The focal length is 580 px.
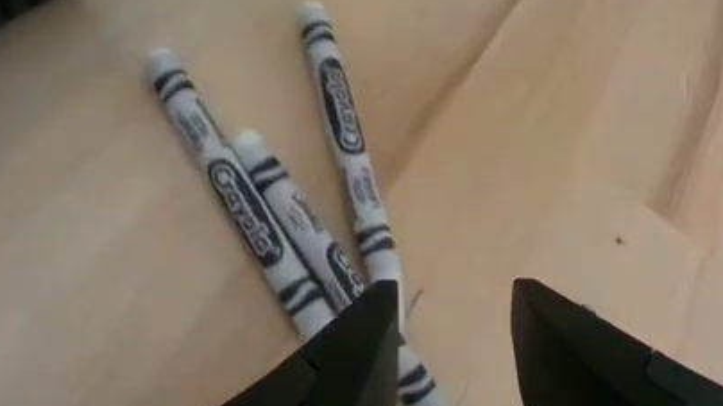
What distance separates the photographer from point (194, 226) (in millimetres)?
136

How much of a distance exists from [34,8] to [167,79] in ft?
0.121

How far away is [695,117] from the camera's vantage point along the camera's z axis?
191 millimetres

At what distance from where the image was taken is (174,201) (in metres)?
0.137

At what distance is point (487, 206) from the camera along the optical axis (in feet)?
0.518

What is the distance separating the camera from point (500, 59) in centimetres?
18.0

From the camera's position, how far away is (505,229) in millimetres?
156

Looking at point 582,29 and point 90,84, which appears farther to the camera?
point 582,29

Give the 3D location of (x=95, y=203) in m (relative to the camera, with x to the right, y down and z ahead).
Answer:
(-0.058, 0.000, 0.133)

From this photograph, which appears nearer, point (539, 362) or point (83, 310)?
point (539, 362)

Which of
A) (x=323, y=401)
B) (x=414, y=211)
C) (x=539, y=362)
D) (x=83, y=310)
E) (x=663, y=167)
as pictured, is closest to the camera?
(x=323, y=401)

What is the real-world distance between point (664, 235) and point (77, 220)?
15.8cm

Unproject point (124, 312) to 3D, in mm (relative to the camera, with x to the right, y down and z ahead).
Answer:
(-49, 23, 126)

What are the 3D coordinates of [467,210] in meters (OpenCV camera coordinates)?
(0.029, 0.002, 0.156)

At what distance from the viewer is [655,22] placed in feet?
0.673

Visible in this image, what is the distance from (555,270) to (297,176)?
74 mm

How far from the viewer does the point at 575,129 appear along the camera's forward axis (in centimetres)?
17.6

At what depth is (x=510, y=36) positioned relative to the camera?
0.605 ft

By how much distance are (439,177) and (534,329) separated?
7.3 centimetres

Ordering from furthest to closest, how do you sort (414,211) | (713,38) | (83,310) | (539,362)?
(713,38) > (414,211) > (83,310) > (539,362)

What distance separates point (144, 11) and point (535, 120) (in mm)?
114

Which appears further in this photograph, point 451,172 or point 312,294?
point 451,172
